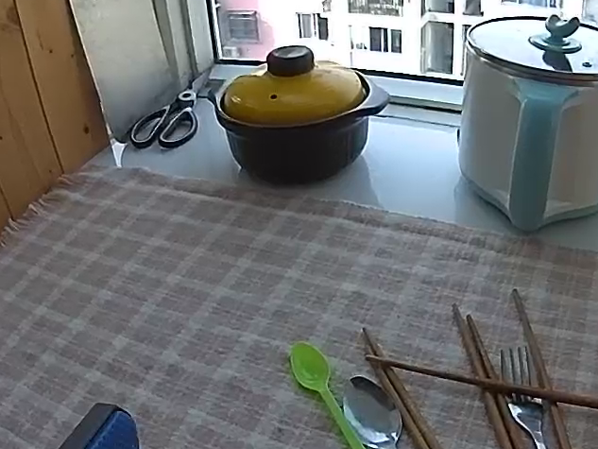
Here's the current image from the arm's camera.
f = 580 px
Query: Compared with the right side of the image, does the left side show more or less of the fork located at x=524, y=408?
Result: Less
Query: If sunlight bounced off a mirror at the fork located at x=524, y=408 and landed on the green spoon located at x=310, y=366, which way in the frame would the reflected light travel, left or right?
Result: Left
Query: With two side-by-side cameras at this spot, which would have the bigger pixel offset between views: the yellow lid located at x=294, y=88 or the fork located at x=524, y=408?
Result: The fork
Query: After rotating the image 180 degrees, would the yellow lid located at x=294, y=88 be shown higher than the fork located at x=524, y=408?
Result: No
